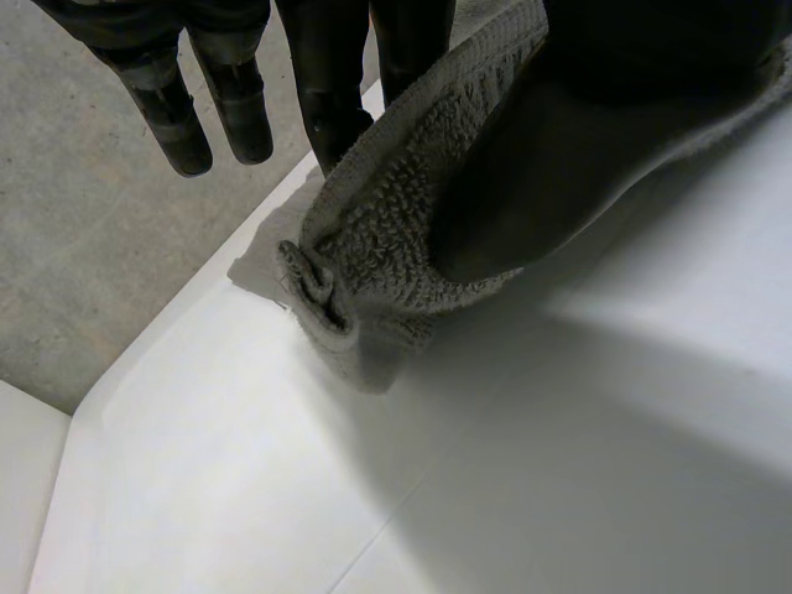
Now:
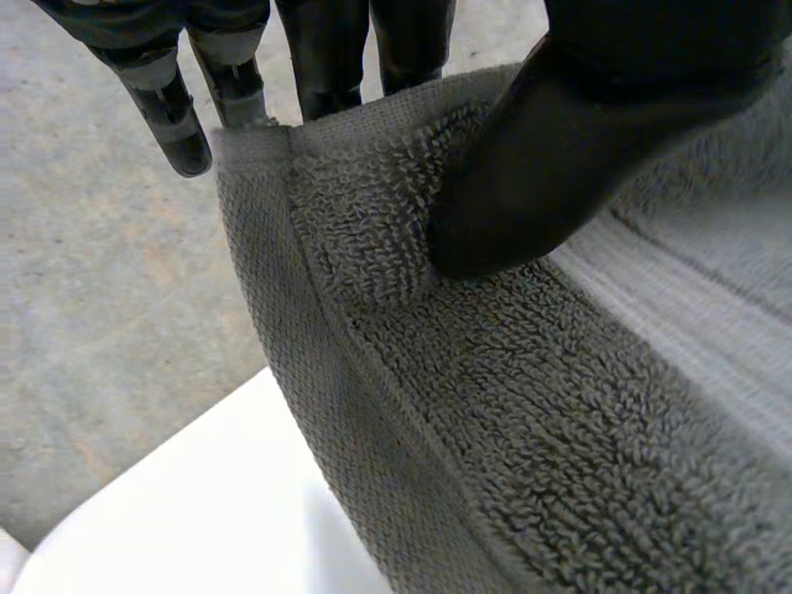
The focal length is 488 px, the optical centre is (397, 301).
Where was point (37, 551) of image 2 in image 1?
[77, 416]
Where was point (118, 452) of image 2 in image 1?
[117, 333]
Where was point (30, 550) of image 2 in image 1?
[71, 416]
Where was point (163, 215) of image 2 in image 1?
[96, 122]
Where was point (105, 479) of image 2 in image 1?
[114, 356]
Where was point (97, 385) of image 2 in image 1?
[83, 281]
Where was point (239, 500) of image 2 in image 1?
[212, 317]
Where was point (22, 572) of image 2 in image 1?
[71, 426]
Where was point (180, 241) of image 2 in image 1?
[117, 143]
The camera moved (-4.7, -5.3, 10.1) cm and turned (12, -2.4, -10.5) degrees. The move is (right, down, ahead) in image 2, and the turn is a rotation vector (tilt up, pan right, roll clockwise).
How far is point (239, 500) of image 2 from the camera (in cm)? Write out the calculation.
Match in image 1: (212, 317)
Lens distortion: small
Without the rotation = (212, 317) rotated by (-12, 2.4, 10.5) degrees = (222, 387)
Shift in y = 387 - 500 = -113 px
Pixels from centre = 387 - 301 = 86 px
Depth = (focal length × move down - pixels from centre × move ahead) / shift = (488 × (-5.3) - 86 × 10.1) / (-113) = (-2586.4 - 868.6) / (-113) = -3455 / (-113) = 30.6 cm
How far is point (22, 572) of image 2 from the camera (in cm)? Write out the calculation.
Match in image 1: (71, 426)
Lens distortion: small
Without the rotation = (71, 426) rotated by (-12, 2.4, 10.5) degrees = (53, 472)
Shift in y = 472 - 572 = -100 px
Pixels from centre = 472 - 301 = 171 px
Depth = (focal length × move down - pixels from centre × move ahead) / shift = (488 × (-5.3) - 171 × 10.1) / (-100) = (-2586.4 - 1727.1) / (-100) = -4313.5 / (-100) = 43.1 cm
